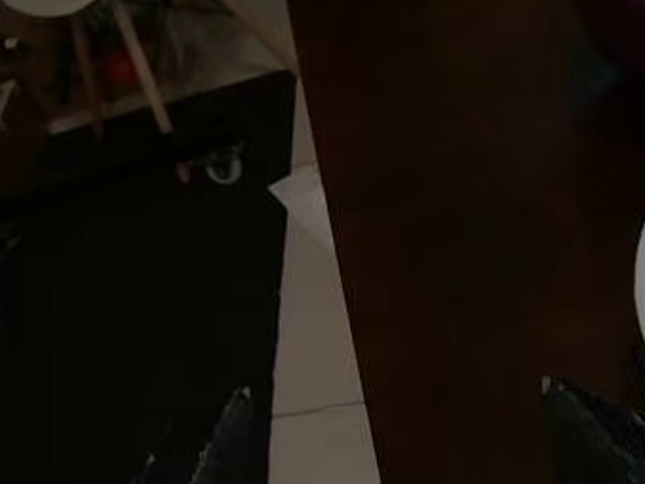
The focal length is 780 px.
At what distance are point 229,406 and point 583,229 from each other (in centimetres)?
22.2

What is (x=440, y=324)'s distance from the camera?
27.9cm

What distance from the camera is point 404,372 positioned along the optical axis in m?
0.27

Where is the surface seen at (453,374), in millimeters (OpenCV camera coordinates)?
(45, 46, 262)

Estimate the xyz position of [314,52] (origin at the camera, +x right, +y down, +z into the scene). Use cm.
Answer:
(-0.4, -10.0, 42.4)

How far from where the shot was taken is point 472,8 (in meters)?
0.41

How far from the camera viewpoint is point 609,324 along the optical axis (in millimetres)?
257

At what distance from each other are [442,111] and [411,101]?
0.70 inches

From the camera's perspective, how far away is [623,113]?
0.32 metres

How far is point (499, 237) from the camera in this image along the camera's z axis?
11.75 inches

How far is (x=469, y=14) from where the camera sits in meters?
0.40

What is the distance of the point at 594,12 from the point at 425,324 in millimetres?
130

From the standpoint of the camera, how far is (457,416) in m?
0.25

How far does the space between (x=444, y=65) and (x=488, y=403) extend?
190 millimetres

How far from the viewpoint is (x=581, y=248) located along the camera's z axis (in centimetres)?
28.2

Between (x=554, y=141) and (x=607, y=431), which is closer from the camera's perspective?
(x=607, y=431)

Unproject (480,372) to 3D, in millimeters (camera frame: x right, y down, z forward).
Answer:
(54, 45, 259)

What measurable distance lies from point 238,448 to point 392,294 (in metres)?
0.20

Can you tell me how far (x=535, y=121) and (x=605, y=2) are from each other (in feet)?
0.21
